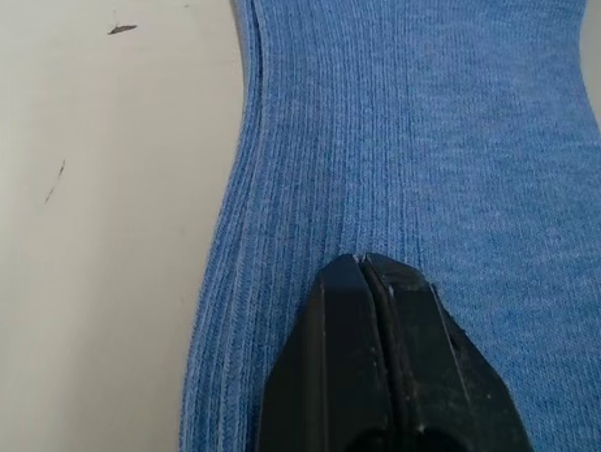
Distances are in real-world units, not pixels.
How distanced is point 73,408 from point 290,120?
0.068 m

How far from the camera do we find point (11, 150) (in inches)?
4.50

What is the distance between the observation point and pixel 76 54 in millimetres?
129

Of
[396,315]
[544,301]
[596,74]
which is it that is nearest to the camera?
[396,315]

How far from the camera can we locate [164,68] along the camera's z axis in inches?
4.98

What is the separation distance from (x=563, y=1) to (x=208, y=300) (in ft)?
0.385

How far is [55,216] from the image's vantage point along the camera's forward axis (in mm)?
106

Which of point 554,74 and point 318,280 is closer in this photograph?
point 318,280

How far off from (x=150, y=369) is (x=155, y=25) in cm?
9.0

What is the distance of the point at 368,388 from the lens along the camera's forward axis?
0.061 metres

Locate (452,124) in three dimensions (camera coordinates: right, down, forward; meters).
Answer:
(0.033, -0.022, 0.112)

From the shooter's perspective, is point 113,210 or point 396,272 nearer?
point 396,272

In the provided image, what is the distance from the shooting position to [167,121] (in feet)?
0.392

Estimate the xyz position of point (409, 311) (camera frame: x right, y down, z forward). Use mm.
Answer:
(15, 12, 70)

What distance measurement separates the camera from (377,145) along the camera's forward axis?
0.359ft

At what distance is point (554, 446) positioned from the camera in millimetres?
81

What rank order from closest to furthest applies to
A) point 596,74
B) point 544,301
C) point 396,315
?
point 396,315
point 544,301
point 596,74

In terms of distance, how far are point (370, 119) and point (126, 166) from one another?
0.177 feet

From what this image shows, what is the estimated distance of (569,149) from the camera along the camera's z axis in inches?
4.27

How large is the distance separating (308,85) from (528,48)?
0.185 ft

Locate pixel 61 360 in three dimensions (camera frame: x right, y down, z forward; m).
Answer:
(-0.042, 0.024, 0.093)

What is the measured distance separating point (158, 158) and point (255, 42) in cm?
3.5

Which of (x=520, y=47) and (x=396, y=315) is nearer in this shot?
(x=396, y=315)
